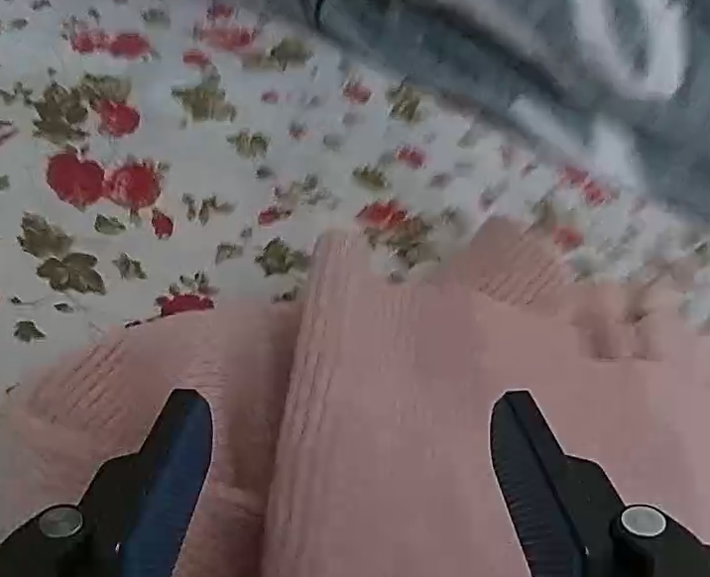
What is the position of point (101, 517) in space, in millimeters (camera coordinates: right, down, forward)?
(-36, 33, 78)

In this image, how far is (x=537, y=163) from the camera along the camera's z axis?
0.998 ft

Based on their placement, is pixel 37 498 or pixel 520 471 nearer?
pixel 520 471

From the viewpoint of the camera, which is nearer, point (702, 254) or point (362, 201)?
point (362, 201)

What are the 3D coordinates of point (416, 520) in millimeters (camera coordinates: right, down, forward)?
(16, 61, 151)

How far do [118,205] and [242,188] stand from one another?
47mm

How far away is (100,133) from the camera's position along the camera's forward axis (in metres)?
0.206

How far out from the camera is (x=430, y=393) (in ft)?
0.595

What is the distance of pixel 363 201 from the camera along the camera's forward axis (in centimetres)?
24.0

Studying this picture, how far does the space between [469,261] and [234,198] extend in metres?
0.089

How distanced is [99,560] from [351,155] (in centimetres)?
20.5

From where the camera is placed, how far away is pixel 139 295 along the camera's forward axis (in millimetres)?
181

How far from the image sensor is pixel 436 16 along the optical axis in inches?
10.76

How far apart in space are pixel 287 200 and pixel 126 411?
0.106 metres

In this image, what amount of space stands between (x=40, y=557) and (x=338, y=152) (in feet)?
0.679

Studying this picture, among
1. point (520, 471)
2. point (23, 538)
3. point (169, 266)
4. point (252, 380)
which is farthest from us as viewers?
point (169, 266)

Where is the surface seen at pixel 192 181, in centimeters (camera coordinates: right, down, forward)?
(-5.9, -3.8, 21.4)

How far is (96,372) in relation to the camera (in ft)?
0.508

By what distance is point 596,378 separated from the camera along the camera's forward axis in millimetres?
220

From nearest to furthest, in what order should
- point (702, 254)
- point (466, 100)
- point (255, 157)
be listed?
point (255, 157), point (466, 100), point (702, 254)

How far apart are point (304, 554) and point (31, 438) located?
74 millimetres

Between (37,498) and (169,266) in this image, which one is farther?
(169,266)

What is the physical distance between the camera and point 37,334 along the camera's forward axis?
158 mm
